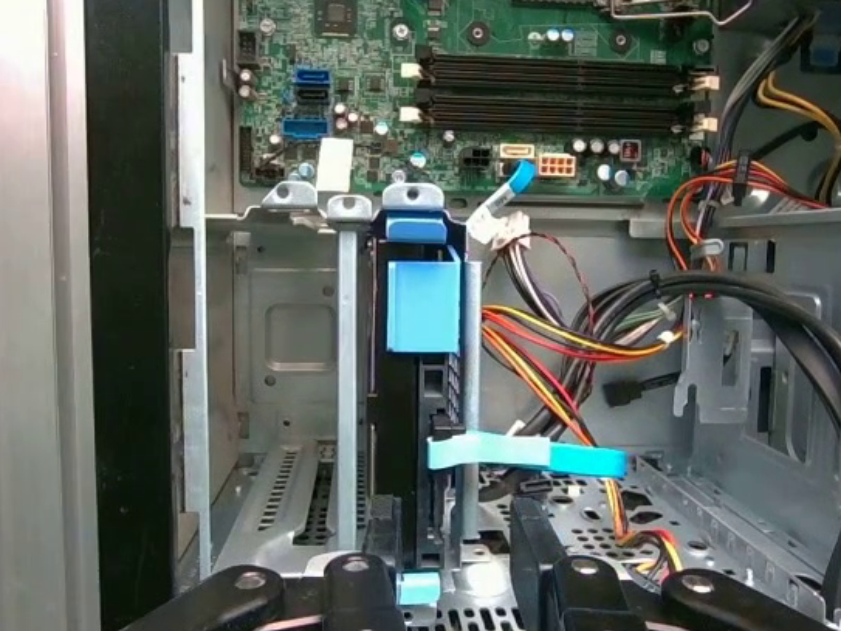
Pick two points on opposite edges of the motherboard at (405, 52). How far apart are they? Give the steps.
True size ≈ 24.1 cm
Opposite edges: (236, 50), (710, 56)
Size in pixels = √((710 − 236)² + (56 − 50)²) = 474 px
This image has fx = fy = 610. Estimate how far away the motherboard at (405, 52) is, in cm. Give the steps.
Distance = focal length × true size ÷ size in pixels = 610 × 24.1 ÷ 474 = 31.0 cm
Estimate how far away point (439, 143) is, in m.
0.308
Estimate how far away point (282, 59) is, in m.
0.300
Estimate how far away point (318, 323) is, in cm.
32.6
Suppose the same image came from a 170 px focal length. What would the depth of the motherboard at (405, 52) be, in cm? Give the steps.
Distance = focal length × true size ÷ size in pixels = 170 × 24.1 ÷ 474 = 8.6 cm
